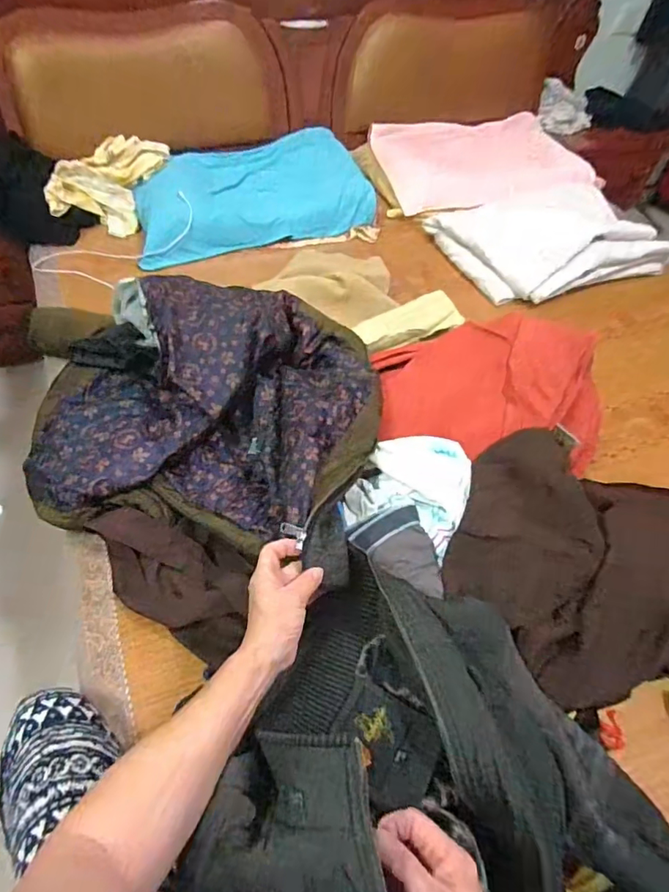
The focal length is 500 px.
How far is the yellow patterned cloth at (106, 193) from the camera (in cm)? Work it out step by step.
Edges: (43, 189), (138, 221)
True size: about 27.8 cm
Apparent size = sqrt((138 - 43)^2 + (221 - 189)^2) = 100 px
Depth = focal length * true size / apparent size = 500 * 27.8 / 100 = 139.0 cm
